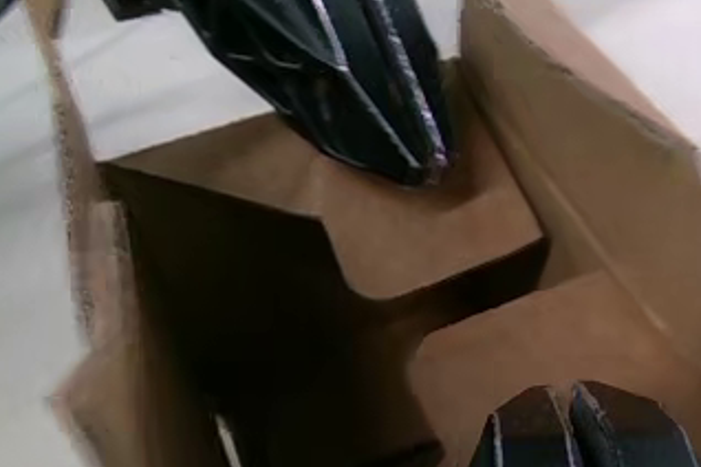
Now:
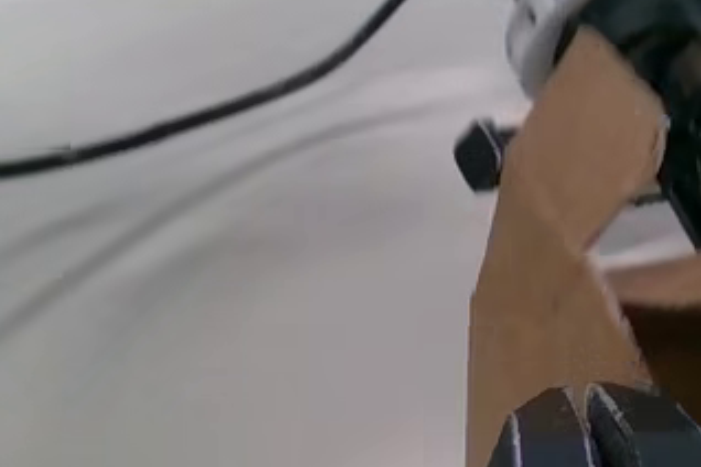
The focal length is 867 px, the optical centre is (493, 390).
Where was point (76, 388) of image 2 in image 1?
out of view
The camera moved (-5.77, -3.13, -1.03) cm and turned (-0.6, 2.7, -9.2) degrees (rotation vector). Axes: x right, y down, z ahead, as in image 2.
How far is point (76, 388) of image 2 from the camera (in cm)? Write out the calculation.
Match in image 1: out of view, so can't triangulate
Estimated depth ≈ 21.9 cm
